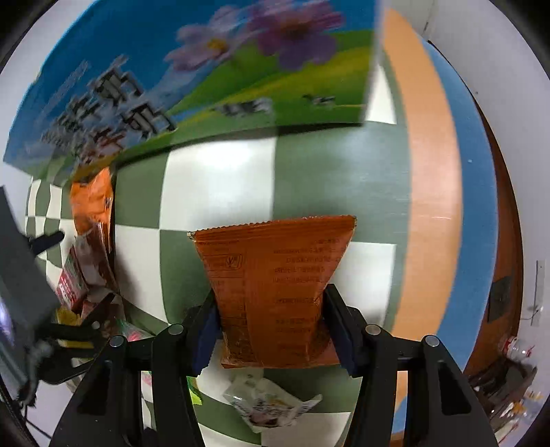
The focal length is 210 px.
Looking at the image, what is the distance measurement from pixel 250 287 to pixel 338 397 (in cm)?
11.7

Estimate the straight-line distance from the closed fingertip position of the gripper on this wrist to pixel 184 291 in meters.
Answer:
0.064

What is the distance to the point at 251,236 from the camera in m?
0.083

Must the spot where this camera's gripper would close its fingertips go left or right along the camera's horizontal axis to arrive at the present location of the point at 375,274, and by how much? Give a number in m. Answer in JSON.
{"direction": "right", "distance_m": 0.057}

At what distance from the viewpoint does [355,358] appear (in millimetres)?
61

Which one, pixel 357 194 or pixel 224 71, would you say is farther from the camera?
pixel 357 194

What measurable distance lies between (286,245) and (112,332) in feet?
0.628

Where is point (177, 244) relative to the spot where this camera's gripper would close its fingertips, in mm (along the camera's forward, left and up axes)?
(8, 68, 29)

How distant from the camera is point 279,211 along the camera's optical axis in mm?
121

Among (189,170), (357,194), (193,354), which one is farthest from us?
(189,170)

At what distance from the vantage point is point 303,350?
86mm

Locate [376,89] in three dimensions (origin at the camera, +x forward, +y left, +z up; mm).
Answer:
(102, -67, 93)

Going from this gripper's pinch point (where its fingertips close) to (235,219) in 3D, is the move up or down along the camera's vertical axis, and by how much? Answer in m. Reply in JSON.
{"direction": "up", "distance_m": 0.044}

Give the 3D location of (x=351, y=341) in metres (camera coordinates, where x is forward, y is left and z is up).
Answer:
(0.068, -0.029, -0.040)

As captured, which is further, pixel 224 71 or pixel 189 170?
pixel 189 170

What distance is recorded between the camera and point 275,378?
0.126m

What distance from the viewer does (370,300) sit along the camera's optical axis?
0.109 metres

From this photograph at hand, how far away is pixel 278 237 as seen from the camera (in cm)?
8.2

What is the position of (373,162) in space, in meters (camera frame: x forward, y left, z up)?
(0.108, -0.058, 0.041)

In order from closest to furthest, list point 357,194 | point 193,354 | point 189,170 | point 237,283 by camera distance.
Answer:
1. point 193,354
2. point 237,283
3. point 357,194
4. point 189,170

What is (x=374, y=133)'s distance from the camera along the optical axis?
10.7cm

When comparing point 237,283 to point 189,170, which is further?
point 189,170

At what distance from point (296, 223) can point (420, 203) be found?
0.269 ft

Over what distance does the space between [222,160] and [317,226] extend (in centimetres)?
8.2

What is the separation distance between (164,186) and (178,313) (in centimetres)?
9.5

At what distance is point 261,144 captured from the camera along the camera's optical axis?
0.122 meters

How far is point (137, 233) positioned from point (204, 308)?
104 millimetres
